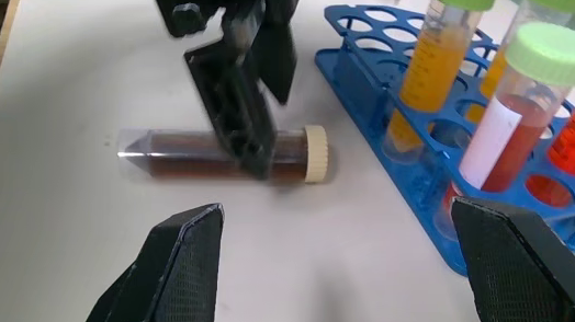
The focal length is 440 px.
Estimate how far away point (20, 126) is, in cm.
25.8
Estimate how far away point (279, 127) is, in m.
0.292
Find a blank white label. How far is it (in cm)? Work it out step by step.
Location: (496, 128)
Opposite edges: (474, 135), (501, 151)
Apparent size = √((501 - 474)² + (151 - 135)²) = 31 px
Actual size ≈ 1.4 cm
Depth = focal length · actual size / apparent size = 440 · 1.4 / 31 = 19.9 cm
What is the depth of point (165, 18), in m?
0.194
